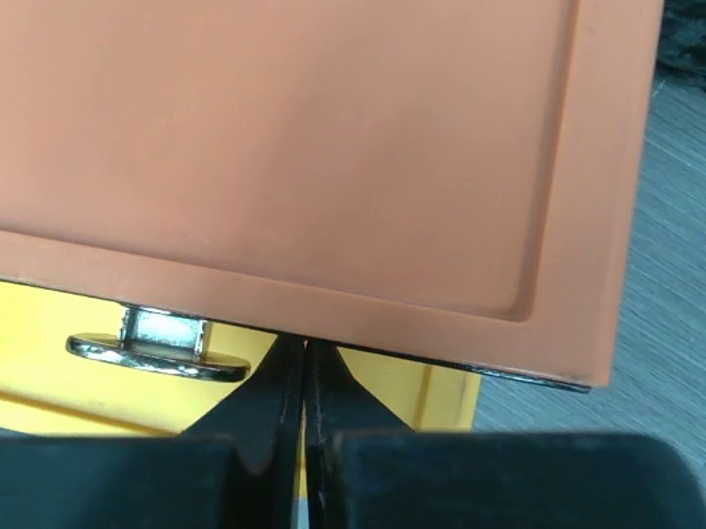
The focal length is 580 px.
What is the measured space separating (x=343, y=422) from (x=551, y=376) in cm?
3.4

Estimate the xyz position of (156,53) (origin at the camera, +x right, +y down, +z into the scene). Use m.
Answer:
(-0.034, -0.036, 0.098)

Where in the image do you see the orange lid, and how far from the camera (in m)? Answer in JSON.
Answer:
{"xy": [209, 121], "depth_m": 0.097}

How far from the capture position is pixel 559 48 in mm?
99

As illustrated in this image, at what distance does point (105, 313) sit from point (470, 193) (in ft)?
0.384

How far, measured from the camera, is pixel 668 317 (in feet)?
1.051

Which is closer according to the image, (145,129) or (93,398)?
(145,129)

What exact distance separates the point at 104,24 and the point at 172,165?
0.028 metres

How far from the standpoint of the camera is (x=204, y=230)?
0.095 m

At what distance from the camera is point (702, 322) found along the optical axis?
321 millimetres

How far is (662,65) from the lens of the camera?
324 millimetres

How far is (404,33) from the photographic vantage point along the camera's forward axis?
9.9cm

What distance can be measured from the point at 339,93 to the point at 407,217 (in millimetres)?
24

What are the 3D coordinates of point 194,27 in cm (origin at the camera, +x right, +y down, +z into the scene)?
(-2.8, -4.1, 9.8)

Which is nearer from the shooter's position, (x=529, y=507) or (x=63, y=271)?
(x=529, y=507)

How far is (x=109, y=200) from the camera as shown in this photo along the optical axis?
0.095 m

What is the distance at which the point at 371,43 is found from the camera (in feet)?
0.323

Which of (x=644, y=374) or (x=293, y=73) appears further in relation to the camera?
(x=644, y=374)

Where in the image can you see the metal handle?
(154, 348)
